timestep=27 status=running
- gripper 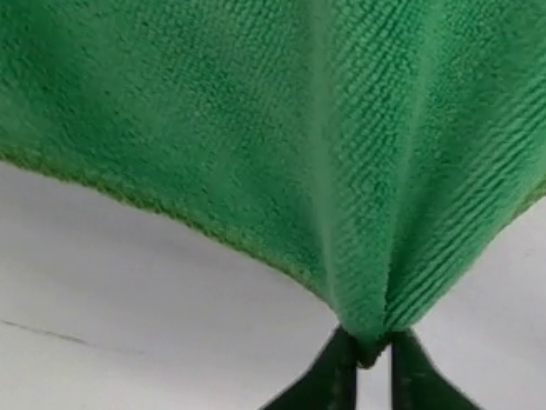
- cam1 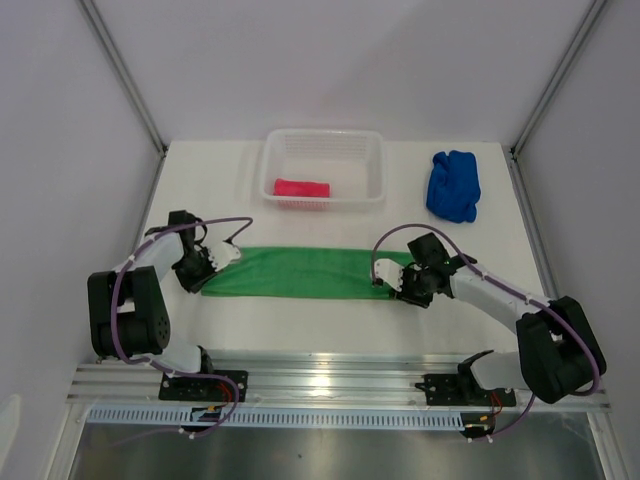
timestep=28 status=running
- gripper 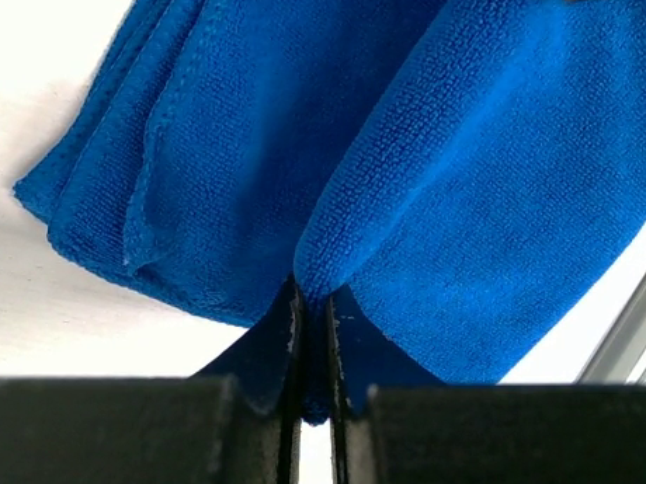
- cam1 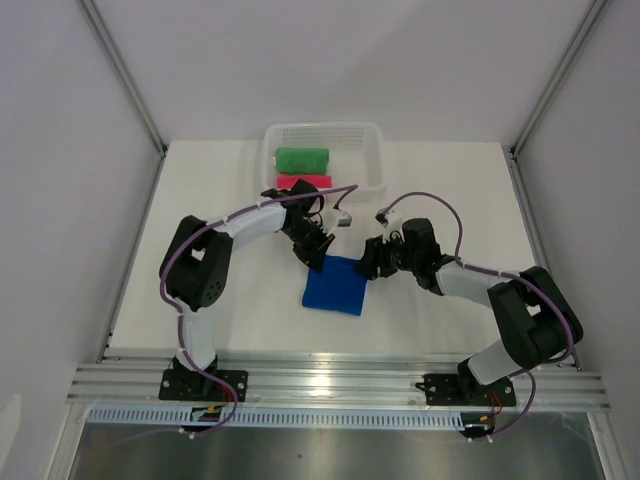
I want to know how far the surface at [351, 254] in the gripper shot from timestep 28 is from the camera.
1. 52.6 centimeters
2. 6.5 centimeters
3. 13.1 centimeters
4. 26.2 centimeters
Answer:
3
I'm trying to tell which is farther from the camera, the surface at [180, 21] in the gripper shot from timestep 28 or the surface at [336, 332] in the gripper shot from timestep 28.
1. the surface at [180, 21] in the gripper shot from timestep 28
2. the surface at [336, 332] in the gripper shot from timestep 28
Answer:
1
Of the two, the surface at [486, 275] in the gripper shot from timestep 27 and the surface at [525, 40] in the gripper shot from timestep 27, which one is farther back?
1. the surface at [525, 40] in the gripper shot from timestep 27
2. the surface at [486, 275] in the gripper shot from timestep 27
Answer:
2
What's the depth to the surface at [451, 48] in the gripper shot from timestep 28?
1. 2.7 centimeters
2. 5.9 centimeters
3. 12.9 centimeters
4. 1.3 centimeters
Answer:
3
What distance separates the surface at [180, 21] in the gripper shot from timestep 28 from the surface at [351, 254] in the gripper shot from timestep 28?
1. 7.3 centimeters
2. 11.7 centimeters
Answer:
1
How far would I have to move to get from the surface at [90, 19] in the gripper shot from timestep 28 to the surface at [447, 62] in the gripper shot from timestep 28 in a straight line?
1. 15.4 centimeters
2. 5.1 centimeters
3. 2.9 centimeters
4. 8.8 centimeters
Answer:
4
